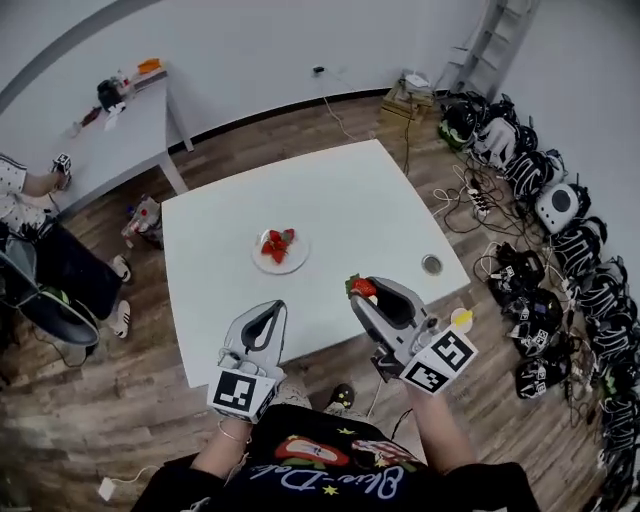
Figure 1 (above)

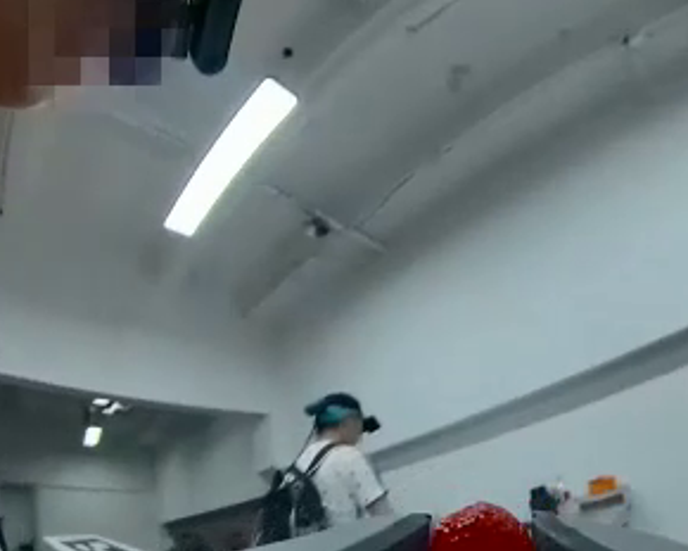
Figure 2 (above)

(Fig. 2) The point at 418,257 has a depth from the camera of 2.70 m.
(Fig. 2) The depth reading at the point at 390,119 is 2.42 m.
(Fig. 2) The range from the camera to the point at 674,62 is 1.58 m.
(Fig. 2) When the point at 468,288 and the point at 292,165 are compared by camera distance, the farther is the point at 292,165.
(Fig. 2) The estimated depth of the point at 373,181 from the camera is 2.81 m.
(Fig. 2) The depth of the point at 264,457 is 3.15 m.
